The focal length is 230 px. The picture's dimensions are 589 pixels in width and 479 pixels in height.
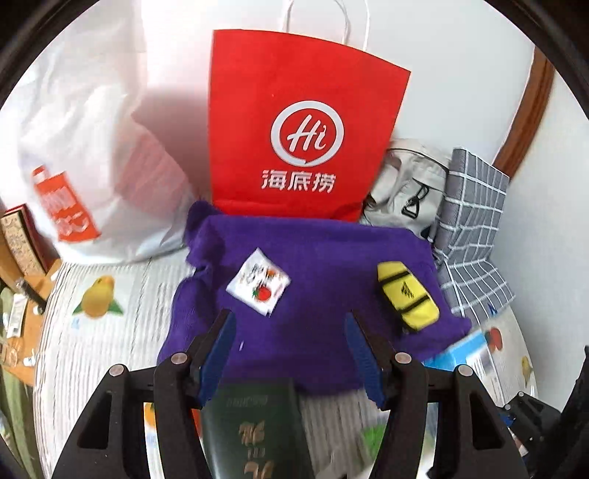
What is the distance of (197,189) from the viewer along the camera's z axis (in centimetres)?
29.6

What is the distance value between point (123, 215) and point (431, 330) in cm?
38.5

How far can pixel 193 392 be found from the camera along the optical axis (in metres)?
0.061

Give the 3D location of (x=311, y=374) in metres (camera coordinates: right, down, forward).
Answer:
(0.019, 0.108, 0.186)

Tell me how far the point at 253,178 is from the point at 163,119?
7.28 inches

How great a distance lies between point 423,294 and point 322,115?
0.263 m

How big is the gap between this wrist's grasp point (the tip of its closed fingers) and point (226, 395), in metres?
0.084

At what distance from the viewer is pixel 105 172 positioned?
0.135 metres

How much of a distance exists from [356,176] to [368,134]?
0.063 m

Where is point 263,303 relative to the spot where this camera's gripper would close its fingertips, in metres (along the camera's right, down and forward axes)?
(-0.031, 0.020, 0.123)

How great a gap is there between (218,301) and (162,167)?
0.168 m

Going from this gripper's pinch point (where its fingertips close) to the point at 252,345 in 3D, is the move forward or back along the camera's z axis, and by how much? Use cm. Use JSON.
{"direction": "forward", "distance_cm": 9.4}

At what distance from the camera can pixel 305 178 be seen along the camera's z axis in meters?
0.279

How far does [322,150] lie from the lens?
251 millimetres

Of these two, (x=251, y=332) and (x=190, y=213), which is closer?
(x=251, y=332)

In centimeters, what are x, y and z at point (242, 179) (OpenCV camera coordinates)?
(-6.1, -9.6, 27.0)

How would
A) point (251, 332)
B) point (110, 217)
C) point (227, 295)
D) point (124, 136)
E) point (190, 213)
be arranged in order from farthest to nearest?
point (190, 213), point (227, 295), point (251, 332), point (110, 217), point (124, 136)

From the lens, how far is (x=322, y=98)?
0.200 metres

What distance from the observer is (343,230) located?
329 mm

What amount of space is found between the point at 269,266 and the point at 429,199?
0.288m

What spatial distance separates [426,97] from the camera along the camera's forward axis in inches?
11.45

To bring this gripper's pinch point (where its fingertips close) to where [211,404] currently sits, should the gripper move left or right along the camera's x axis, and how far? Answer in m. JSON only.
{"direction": "left", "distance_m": 0.058}

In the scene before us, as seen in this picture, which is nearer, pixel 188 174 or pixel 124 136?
pixel 124 136

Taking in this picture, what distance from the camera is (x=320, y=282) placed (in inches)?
11.52

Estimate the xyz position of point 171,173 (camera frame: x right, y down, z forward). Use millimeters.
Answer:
(-142, -98, 230)

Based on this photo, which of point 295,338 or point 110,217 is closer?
point 110,217

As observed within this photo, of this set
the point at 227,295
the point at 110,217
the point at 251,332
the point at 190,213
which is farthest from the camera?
the point at 190,213
